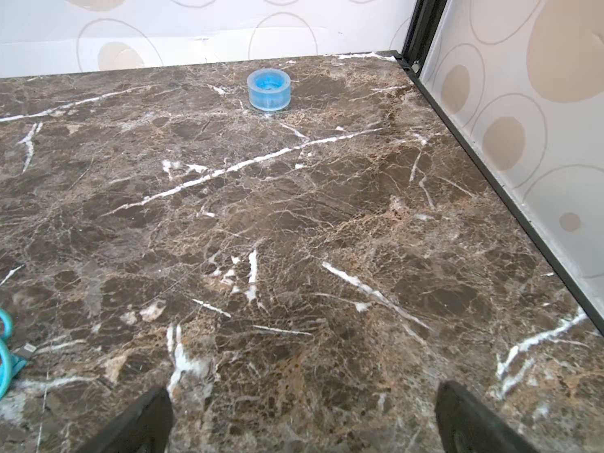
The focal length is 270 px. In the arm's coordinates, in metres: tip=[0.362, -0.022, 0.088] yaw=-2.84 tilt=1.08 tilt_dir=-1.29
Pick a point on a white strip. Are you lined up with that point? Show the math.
White strip: pixel (197, 301)
Spot straight below the gripper: (298, 417)
Gap right in the picture ~ -0.070 m
Gap up in the picture ~ 0.066 m
Picture right, in the arm's axes = (cos(yaw), sin(yaw)) = (cos(-2.84), sin(-2.84)) = (-0.955, -0.297)
Picture up, in the arm's axes = (-sin(yaw), cos(yaw)) = (0.297, -0.955)
Move = gap right * picture right + gap up * picture up = -0.070 * (-0.955, -0.297) + 0.066 * (0.297, -0.955) = (0.086, -0.042) m
Target = tip + move = (0.362, -0.022) + (0.086, -0.042) = (0.448, -0.064) m
Distance to move = sqrt(0.086**2 + (-0.042)**2) = 0.096 m
Lined up (within 0.02 m)? 0.096 >= 0.02, so no
